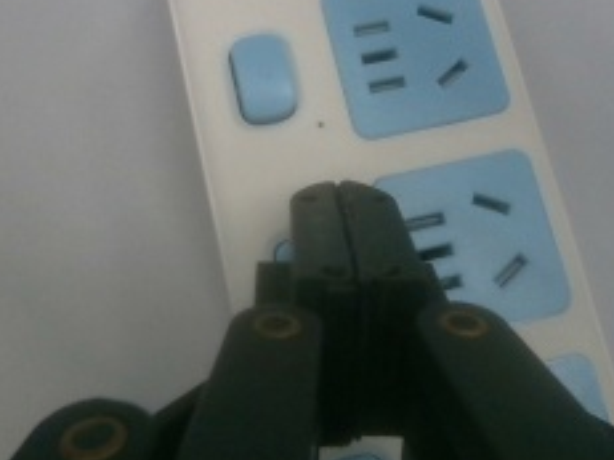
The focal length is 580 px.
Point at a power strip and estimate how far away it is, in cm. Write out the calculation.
Pixel: (354, 83)
Edges: (214, 206), (533, 112)
Size in pixels = sqrt((533 - 214)^2 + (206 - 112)^2) = 333 px
Physical size: about 6.8 cm
Distance from the camera = focal length * physical size / size in pixels = 580 * 6.8 / 333 = 11.8 cm
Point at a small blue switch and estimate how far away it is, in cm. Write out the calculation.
Pixel: (261, 65)
Edges: (255, 35), (273, 123)
Size in pixels = sqrt((273 - 255)^2 + (123 - 35)^2) = 90 px
Physical size: about 1.9 cm
Distance from the camera = focal length * physical size / size in pixels = 580 * 1.9 / 90 = 12.2 cm
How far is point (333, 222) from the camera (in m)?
0.085
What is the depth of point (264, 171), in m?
0.115
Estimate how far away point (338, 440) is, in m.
0.079
